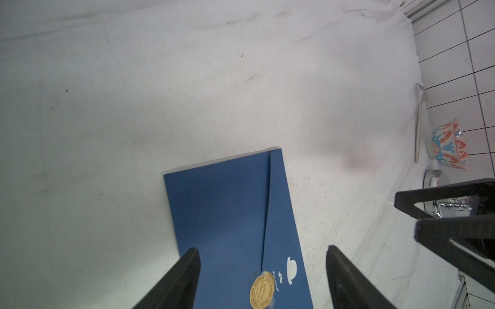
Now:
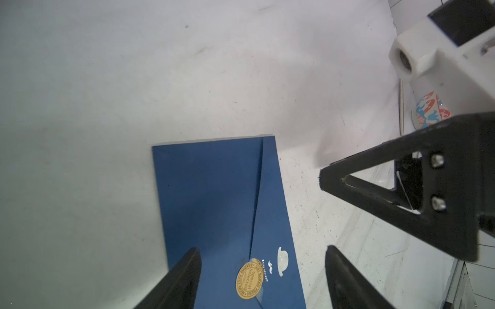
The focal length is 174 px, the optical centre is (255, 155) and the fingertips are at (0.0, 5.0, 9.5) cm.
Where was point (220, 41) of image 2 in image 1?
[267, 68]
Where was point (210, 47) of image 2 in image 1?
[259, 74]
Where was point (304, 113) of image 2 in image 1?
[331, 136]
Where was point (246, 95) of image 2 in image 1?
[284, 118]
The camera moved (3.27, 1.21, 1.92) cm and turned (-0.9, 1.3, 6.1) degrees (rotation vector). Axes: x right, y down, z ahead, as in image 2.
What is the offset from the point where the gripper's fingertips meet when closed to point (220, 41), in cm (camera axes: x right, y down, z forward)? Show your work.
Match in image 1: (267, 68)
Lens distortion: small
With the camera's turn undone = (267, 68) rotated by (0.9, -1.3, -6.1) degrees = (254, 64)
Shift in x = 254 - 220 = 34 px
Pixels from centre = 254 - 255 = -1 px
Depth = (focal length * move right - pixels from centre * move ahead) / shift = (174 * 3.27 - (-1) * 1.92) / 34 = (568.98 - (-1.92)) / 34 = 570.9 / 34 = 16.8 cm
Right of the camera: about -3.4 cm
Down from the camera: about -10.4 cm
Offset = (right, down, depth) - fingertips = (-3.4, -10.4, 16.8) - (0.0, 5.0, 9.5) = (-3.4, -15.4, 7.3) cm
Between the fingers? no
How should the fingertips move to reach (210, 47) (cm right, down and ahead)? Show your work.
Match in image 1: (259, 74)
Lens distortion: small
With the camera's turn undone = (259, 74) rotated by (0.9, -1.3, -6.1) degrees = (246, 71)
Shift in x = 246 - 210 = 36 px
Pixels from centre = 246 - 255 = -9 px
Depth = (focal length * move right - pixels from centre * move ahead) / shift = (174 * 3.27 - (-9) * 1.92) / 36 = (568.98 - (-17.28)) / 36 = 586.26 / 36 = 16.3 cm
Right of the camera: about -4.2 cm
Down from the camera: about -9.5 cm
Offset = (right, down, depth) - fingertips = (-4.2, -9.5, 16.3) - (0.0, 5.0, 9.5) = (-4.2, -14.5, 6.8) cm
Between the fingers? no
